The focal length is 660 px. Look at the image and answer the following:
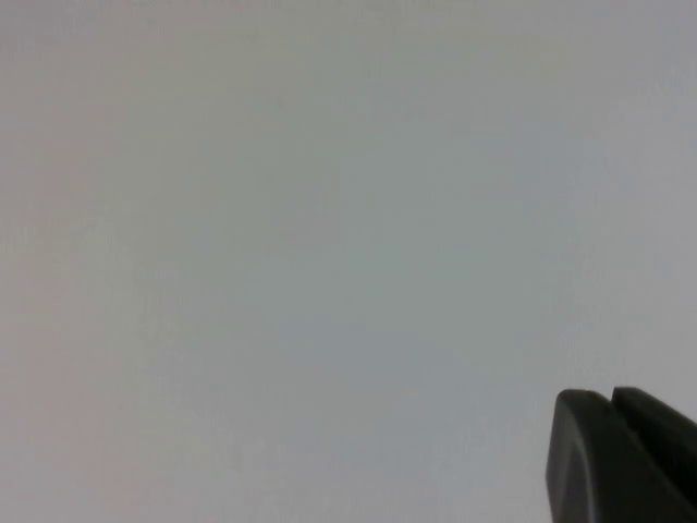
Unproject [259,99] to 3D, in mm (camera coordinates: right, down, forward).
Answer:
(-43, -86, 331)

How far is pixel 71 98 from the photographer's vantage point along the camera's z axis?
1.094ft

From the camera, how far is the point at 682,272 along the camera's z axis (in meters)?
0.328

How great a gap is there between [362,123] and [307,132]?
0.028m

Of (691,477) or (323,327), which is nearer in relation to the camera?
(691,477)

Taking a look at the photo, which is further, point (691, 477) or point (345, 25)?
point (345, 25)

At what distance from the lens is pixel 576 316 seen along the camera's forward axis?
328 millimetres

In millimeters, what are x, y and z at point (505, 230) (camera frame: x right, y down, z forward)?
(80, -20, 329)

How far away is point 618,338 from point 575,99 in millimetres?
120

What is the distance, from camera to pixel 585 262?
0.328 m

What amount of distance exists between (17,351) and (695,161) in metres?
0.352

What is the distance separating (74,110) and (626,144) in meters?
0.276

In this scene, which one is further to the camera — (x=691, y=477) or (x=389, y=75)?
(x=389, y=75)

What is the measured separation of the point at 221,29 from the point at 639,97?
0.690 feet

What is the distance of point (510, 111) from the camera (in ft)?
1.080

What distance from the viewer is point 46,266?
0.335 m

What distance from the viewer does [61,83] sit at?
1.093 ft

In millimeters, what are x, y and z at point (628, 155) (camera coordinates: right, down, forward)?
(141, -57, 328)

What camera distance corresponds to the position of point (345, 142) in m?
0.330

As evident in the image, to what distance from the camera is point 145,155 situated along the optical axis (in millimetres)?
333

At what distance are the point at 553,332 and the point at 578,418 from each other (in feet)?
0.786
